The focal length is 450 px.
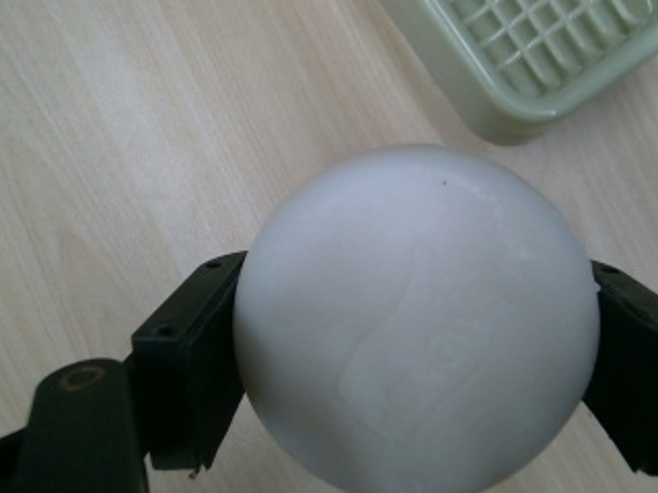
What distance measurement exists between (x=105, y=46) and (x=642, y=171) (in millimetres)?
215

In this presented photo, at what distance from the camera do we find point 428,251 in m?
0.07

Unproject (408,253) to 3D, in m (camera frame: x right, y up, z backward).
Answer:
(0.012, -0.001, -0.067)

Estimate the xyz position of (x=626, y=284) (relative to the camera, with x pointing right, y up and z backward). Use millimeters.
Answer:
(55, -7, -78)

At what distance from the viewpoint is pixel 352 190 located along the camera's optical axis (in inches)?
2.76

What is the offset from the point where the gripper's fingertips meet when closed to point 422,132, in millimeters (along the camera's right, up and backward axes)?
(20, 51, -59)

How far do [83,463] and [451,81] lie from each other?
0.15m

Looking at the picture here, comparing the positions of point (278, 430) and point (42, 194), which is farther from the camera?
point (42, 194)

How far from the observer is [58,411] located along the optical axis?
5.9cm

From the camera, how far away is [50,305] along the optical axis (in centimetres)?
19.2

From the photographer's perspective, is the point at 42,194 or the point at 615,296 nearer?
the point at 615,296

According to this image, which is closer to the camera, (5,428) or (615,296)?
(615,296)

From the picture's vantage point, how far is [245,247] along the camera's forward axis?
18.2cm

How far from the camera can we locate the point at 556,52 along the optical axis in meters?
0.15

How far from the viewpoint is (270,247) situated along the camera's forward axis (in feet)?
0.24

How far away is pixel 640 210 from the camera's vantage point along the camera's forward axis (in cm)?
16.4

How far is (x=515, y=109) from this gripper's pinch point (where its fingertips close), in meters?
0.07

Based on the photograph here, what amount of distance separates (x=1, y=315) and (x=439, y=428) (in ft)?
0.65

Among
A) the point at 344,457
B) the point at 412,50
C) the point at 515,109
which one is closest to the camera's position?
the point at 344,457

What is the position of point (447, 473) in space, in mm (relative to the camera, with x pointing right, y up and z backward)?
(19, -36, -69)

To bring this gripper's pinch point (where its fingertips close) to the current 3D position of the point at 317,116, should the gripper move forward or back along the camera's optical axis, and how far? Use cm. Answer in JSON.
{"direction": "forward", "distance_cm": 6.3}

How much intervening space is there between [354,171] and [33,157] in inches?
6.72

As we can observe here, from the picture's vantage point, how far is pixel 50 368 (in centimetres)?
19.3

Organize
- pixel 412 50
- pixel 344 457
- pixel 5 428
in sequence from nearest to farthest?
pixel 344 457 → pixel 412 50 → pixel 5 428

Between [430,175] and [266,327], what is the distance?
3.6 cm

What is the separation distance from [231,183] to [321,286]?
0.395ft

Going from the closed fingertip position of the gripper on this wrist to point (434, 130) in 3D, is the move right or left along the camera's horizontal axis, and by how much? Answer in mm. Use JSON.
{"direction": "right", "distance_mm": 25}
